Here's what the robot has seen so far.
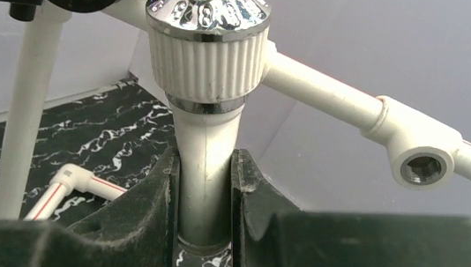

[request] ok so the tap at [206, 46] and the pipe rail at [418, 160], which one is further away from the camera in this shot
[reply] The pipe rail
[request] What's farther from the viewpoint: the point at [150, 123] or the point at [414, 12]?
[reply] The point at [150, 123]
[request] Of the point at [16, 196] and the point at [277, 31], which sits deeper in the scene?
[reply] The point at [277, 31]
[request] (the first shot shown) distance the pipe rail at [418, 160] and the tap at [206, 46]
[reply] Around 8.2 inches
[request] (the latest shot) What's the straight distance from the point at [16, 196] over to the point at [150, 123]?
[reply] Around 18.1 inches
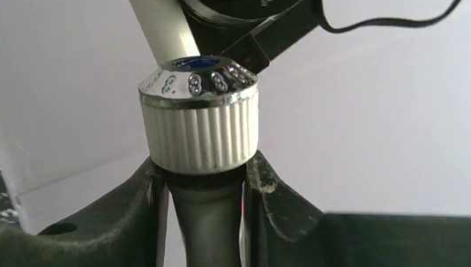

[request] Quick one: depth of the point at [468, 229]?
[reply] Around 1.4 inches
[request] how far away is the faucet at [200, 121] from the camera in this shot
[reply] Around 3.9 inches
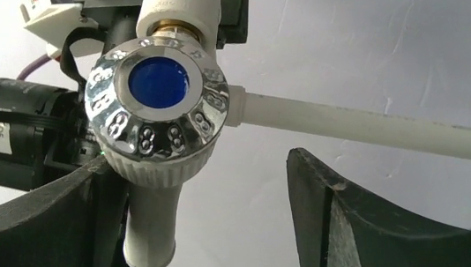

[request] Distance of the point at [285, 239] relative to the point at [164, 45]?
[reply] Around 20.8 inches
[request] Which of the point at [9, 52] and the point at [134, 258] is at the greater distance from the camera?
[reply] The point at [9, 52]
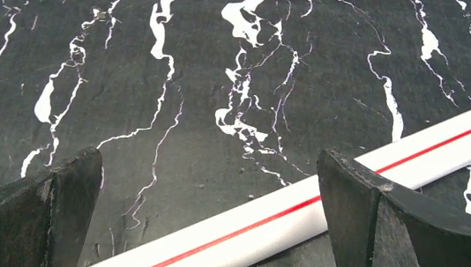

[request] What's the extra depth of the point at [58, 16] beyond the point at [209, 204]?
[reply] Around 1.7 inches
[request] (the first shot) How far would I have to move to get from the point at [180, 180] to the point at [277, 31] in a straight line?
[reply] Around 26.0 inches
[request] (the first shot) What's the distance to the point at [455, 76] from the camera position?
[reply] Around 24.1 inches
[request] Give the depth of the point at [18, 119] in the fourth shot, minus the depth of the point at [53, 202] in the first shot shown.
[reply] -12.9 inches
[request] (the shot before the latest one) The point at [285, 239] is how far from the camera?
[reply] Around 23.6 inches
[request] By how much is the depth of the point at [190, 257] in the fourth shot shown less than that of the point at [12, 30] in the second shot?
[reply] 20.7 inches
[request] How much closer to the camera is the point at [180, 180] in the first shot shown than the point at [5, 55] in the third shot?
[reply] 21.3 inches
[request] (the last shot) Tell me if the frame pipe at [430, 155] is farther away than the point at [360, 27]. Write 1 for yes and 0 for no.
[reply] 0
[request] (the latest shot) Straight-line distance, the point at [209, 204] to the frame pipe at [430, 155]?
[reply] Around 4.5 inches
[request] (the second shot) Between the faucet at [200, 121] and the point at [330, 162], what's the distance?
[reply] Around 25.1 inches
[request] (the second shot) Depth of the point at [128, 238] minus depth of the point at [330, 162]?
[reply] Around -25.1 inches
